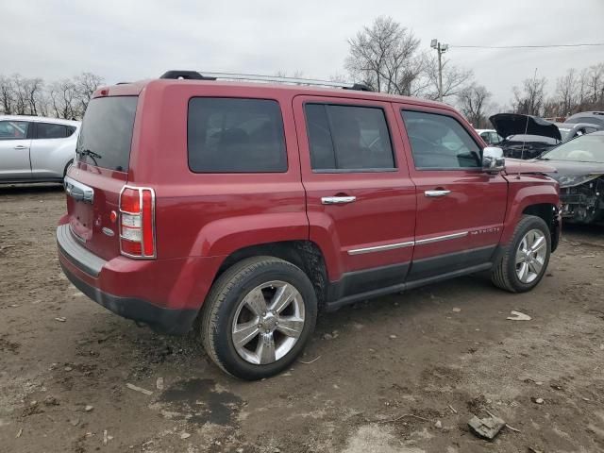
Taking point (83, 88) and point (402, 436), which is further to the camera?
point (83, 88)

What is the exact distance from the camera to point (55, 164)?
10086mm

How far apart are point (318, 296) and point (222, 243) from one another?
994mm

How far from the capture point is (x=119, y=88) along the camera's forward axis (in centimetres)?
302

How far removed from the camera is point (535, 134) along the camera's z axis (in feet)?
39.0

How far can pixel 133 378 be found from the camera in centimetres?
303

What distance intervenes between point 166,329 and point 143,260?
1.45 feet

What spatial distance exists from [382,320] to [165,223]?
219 centimetres

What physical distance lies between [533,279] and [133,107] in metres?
4.10

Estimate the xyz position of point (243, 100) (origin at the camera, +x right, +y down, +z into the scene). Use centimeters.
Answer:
(-36, -78, 292)

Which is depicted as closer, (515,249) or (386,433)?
(386,433)

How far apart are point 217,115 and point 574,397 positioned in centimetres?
275

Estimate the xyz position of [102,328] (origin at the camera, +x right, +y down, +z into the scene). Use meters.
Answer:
(-1.57, 0.81, 3.72)

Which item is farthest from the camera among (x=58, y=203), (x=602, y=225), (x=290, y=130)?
(x=58, y=203)

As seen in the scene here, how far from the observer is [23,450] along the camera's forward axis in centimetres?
235

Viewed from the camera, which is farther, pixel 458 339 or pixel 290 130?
pixel 458 339

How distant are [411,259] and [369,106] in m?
1.22

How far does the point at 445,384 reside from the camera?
3.01 meters

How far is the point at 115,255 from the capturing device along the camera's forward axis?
2.70 m

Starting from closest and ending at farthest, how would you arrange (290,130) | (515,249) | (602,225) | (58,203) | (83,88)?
(290,130), (515,249), (602,225), (58,203), (83,88)

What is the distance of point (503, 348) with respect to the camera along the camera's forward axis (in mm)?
3518

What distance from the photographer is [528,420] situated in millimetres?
2645

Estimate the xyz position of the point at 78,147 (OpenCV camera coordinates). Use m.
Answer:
(-1.62, -0.57, 3.42)
